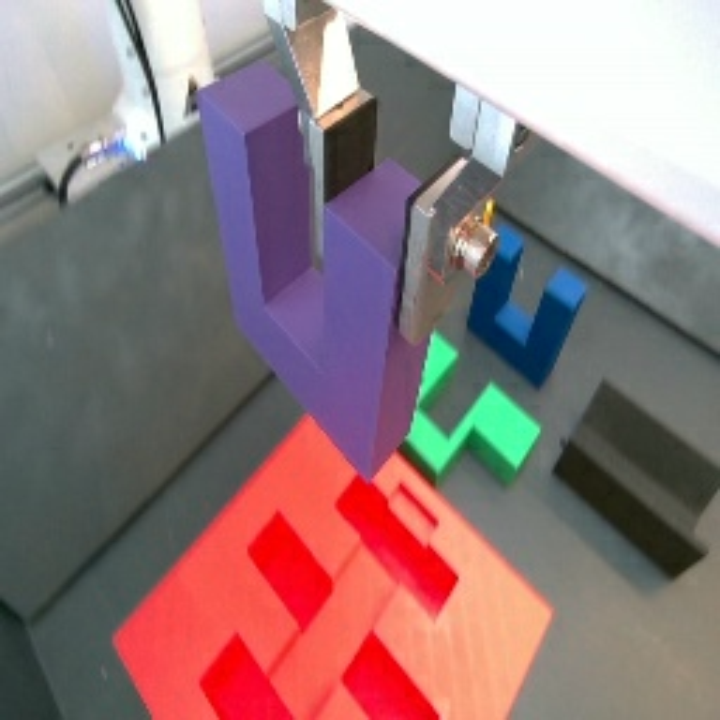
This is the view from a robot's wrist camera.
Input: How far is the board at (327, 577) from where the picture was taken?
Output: about 36.7 centimetres
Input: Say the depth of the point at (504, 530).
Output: about 41.0 centimetres
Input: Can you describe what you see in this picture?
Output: A gripper holds a purple U-shaped block above a red board with recesses, with blue, green and black pieces lying nearby on a grey surface.
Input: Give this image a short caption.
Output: Gripper holding a purple U-shaped block
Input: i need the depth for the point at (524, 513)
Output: about 41.8 centimetres
